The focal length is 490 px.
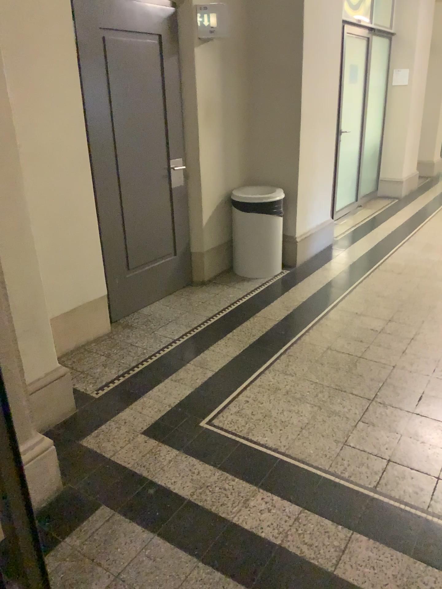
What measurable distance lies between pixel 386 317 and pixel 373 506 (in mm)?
1770

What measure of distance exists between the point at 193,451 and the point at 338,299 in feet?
6.52

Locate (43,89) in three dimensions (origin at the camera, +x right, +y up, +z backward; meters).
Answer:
(-0.94, 1.05, -2.59)

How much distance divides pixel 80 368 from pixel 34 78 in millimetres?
1615

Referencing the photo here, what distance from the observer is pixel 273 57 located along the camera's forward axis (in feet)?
13.3

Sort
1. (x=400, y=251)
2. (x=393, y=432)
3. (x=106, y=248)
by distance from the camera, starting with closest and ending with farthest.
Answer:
(x=393, y=432) → (x=106, y=248) → (x=400, y=251)

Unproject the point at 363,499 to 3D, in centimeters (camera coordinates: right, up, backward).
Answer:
(56, -83, -191)

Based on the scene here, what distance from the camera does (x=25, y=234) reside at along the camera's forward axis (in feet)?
6.98

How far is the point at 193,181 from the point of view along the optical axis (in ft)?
12.8

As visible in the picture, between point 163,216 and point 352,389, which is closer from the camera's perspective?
point 352,389

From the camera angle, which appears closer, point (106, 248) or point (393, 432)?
point (393, 432)

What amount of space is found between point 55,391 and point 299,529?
129 cm

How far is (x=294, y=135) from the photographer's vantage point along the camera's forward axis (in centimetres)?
416

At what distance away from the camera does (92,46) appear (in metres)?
2.86

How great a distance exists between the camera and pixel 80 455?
7.17 ft

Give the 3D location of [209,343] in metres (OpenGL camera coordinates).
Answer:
(-0.07, -0.36, -3.17)

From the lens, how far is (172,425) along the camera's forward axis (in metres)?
2.38

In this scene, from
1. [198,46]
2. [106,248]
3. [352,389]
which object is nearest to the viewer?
[352,389]

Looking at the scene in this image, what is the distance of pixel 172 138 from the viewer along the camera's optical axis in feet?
12.0

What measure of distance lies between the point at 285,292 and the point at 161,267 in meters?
1.02

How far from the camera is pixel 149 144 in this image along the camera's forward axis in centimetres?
347

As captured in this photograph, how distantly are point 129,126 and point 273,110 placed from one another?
1.49 meters

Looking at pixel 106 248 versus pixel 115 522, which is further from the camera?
pixel 106 248
